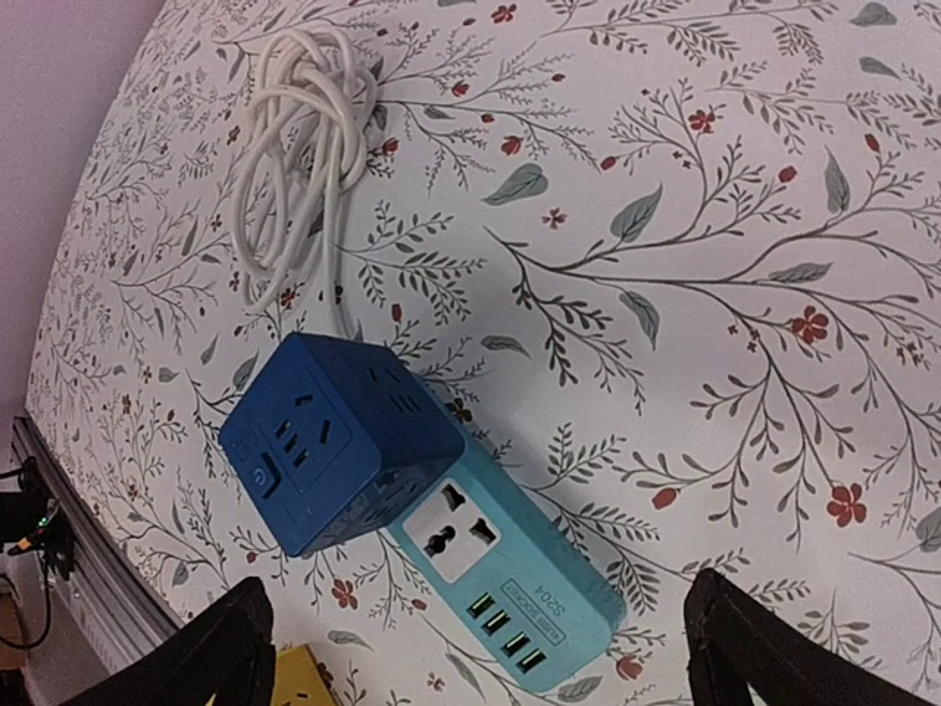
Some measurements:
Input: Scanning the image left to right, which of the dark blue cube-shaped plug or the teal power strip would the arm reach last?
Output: the teal power strip
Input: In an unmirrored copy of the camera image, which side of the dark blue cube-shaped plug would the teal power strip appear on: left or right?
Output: right
